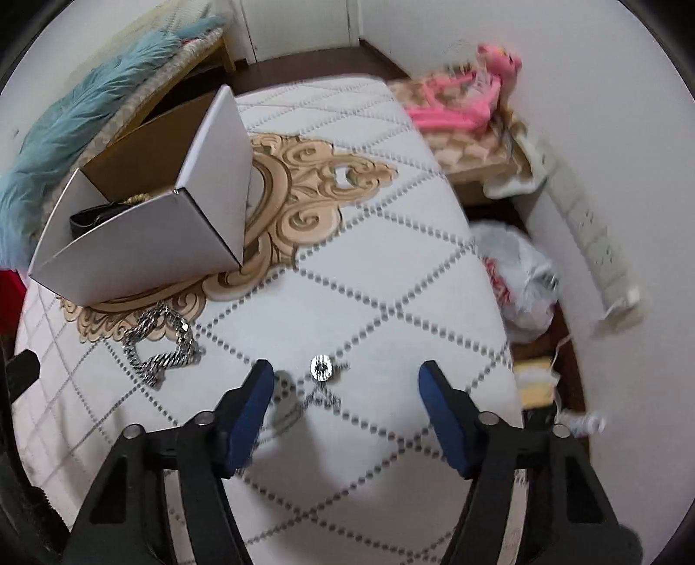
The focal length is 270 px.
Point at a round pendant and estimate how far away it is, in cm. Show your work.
Position in the image: (321, 370)
Edge pixels: (321, 354), (321, 381)
Apparent size = 381 - 354 = 27 px
Physical size ≈ 1.3 cm
Distance from the camera = focal length * physical size / apparent size = 270 * 1.3 / 27 = 13.0 cm
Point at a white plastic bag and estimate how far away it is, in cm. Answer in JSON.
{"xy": [521, 277], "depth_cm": 41.7}
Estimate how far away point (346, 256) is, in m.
0.151
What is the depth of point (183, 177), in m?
0.090
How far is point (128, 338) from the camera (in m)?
0.138
